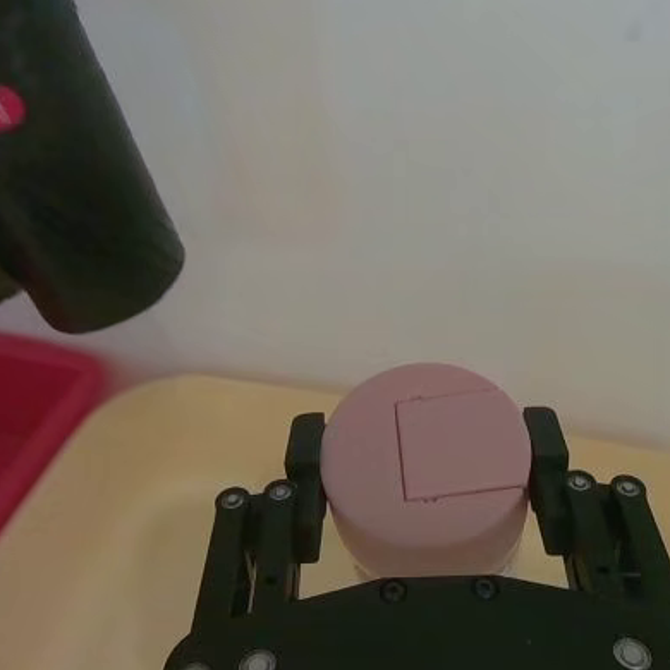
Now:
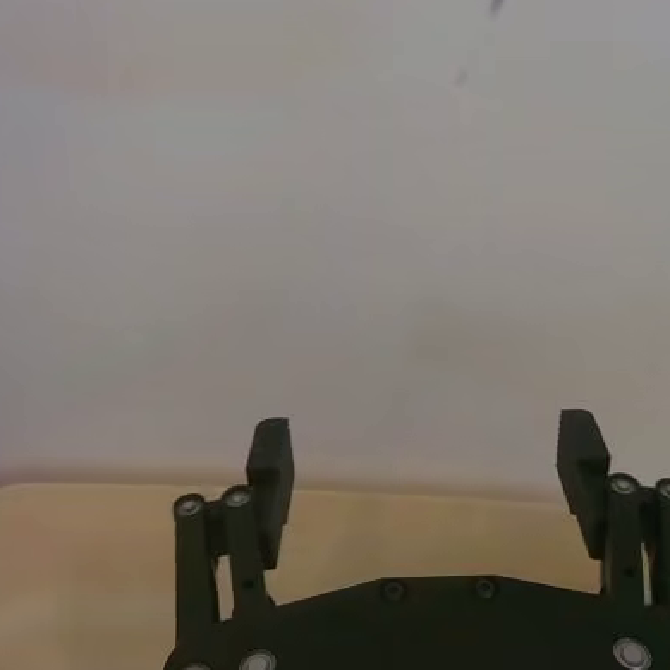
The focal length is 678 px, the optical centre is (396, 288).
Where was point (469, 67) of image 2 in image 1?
[641, 25]
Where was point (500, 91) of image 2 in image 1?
[668, 49]
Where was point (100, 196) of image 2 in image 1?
[296, 126]
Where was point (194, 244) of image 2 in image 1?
[370, 175]
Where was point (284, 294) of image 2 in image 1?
[443, 228]
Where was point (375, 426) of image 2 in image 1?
[509, 362]
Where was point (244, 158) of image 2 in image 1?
[425, 99]
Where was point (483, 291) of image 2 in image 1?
[628, 241]
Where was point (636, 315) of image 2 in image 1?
out of view
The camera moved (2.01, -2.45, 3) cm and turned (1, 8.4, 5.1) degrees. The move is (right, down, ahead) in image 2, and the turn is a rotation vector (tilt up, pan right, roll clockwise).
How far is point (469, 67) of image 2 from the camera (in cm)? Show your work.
Match in image 1: (641, 25)
Lens distortion: small
Without the rotation = (641, 25) rotated by (-1, -8.4, -5.1) degrees = (510, 33)
Disparity in x = 510 - 469 = 41 px
Pixels from centre = 510 - 396 = 114 px
Depth = (focal length · move right - pixels from centre · move ahead) / disparity = (678 · 2.01 - 114 · 3) / 41 = (1362.78 - 342) / 41 = 1020.78 / 41 = 24.9 cm
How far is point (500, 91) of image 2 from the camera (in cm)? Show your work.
Match in image 1: (668, 49)
Lens distortion: small
Without the rotation = (668, 49) rotated by (-1, -8.4, -5.1) degrees = (537, 55)
Disparity in x = 537 - 500 = 37 px
Pixels from centre = 537 - 396 = 141 px
Depth = (focal length · move right - pixels from centre · move ahead) / disparity = (678 · 2.01 - 141 · 3) / 37 = (1362.78 - 423) / 37 = 939.78 / 37 = 25.4 cm
